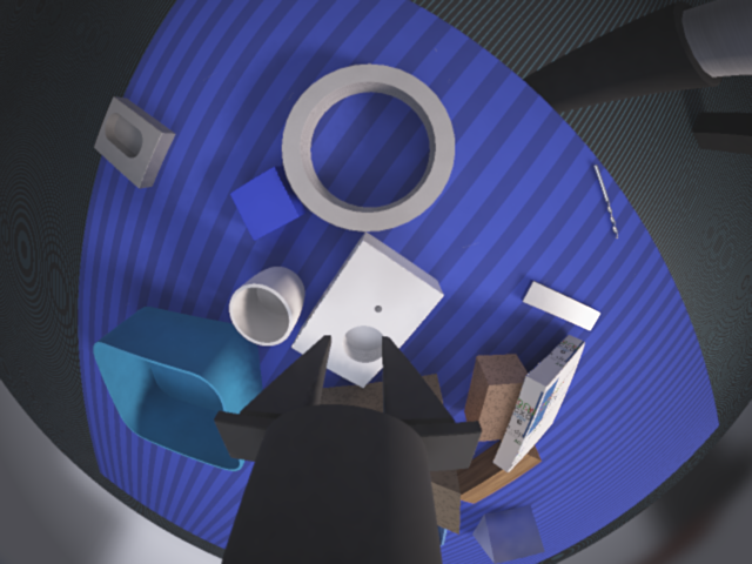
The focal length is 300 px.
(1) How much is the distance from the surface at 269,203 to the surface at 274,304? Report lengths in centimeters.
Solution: 7.7cm
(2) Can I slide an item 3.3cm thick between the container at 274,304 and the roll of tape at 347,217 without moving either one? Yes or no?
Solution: yes
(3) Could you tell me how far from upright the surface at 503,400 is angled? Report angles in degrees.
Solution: 90°
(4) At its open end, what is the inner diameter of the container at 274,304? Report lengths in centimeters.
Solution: 3.9cm
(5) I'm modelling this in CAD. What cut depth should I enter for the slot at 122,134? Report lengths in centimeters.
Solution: 1.2cm
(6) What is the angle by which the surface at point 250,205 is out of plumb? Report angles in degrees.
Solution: 90°
